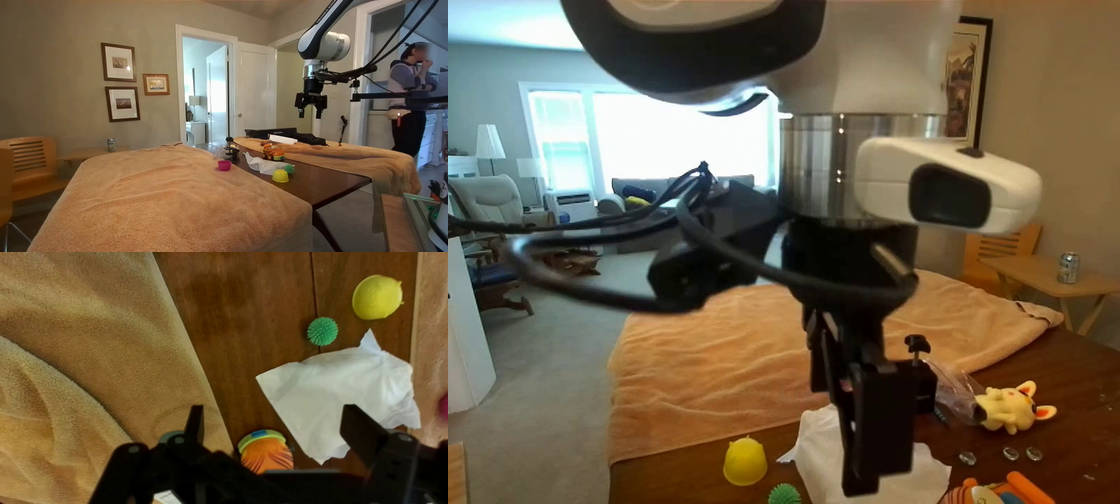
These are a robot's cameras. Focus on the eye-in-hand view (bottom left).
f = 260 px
the green ball at (322,331) width - 41 millimeters
depth of the green ball at (322,331) - 343 millimeters
the dark wooden table at (224,321) distance from viewpoint - 352 millimeters
the orange toy vehicle at (265,456) to the smooth yellow dome at (377,297) dist - 261 millimeters
